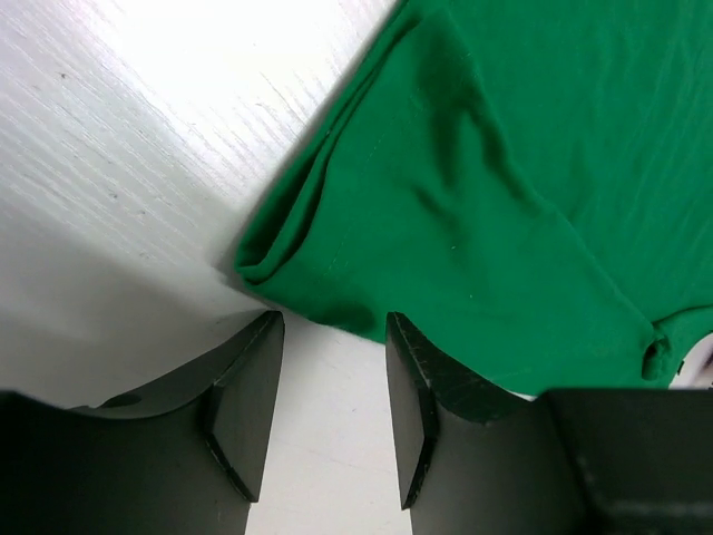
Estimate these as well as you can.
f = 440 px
Operator: Which of these two is further from the camera: point x=257, y=472, point x=373, y=415? Answer in JSON.
Robot: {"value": "point x=373, y=415"}
Operator: How long would a straight line from point x=145, y=91 to point x=257, y=472 be? Use millimeters. Answer in JSON.
Robot: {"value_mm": 98}
Operator: Can you tell how much farther the camera is from point x=641, y=84 than from point x=437, y=23? Use millimeters. Answer in JSON.
Robot: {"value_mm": 91}
Operator: the depth at point x=394, y=464? Use millimeters. Answer in JSON.
Robot: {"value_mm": 226}
Operator: Does the camera see point x=472, y=368 from a shorter distance than point x=145, y=91? Answer in JSON.
Robot: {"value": false}
Operator: Distance, point x=373, y=415 to point x=437, y=23? Use millimeters. Answer in JSON.
Robot: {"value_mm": 159}
